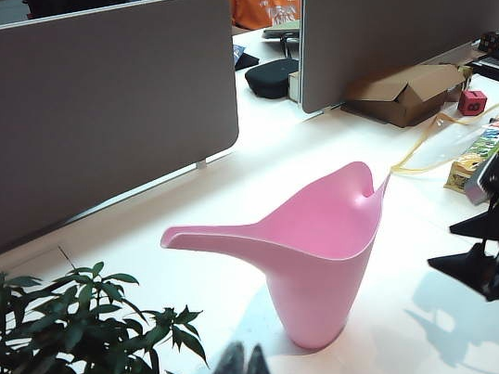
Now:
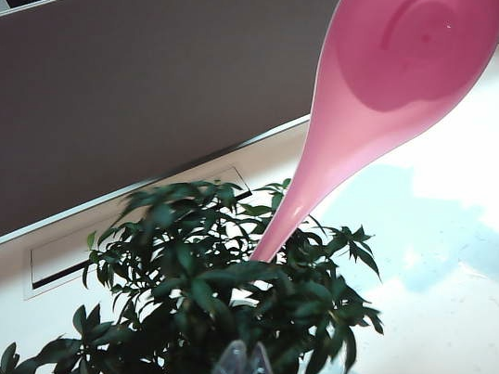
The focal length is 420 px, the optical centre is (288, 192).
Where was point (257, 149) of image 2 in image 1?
[87, 225]
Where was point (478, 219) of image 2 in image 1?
hidden
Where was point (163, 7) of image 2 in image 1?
out of view
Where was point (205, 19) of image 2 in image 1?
[11, 89]
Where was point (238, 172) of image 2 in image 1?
[64, 252]
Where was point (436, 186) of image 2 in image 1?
hidden
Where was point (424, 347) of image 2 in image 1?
out of view
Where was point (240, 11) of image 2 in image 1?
[55, 81]
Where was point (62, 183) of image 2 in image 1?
out of view
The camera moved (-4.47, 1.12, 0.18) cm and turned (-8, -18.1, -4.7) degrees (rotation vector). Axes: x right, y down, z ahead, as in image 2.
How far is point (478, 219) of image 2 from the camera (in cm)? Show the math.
Match in image 1: hidden, so can't triangulate
Depth ≈ 64.0 cm
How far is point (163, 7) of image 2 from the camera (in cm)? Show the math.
Match in image 1: out of view, so can't triangulate
Depth ≈ 62.0 cm
